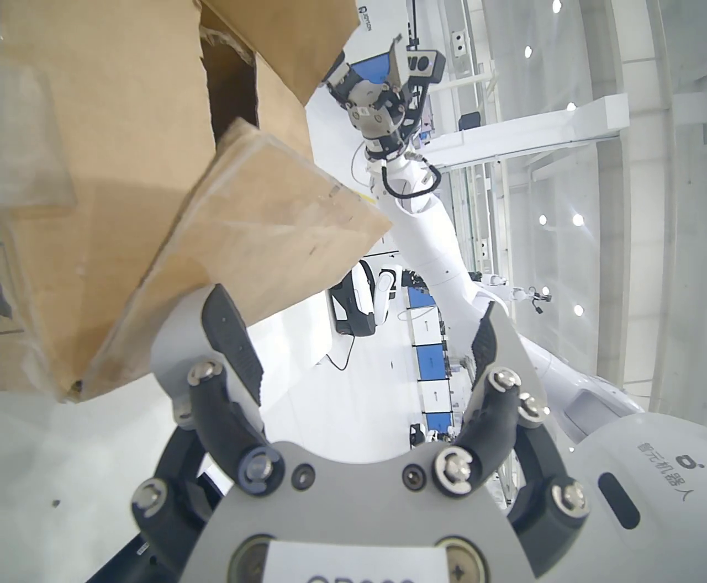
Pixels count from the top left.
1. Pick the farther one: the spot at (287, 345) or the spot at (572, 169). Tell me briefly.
The spot at (572, 169), it's more distant.
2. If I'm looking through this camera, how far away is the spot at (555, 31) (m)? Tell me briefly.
Maybe 4.02 meters.
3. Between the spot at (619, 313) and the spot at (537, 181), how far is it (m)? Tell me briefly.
Best guess: 3.08 meters.
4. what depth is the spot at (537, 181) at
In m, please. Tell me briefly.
The spot at (537, 181) sits about 5.47 meters away.
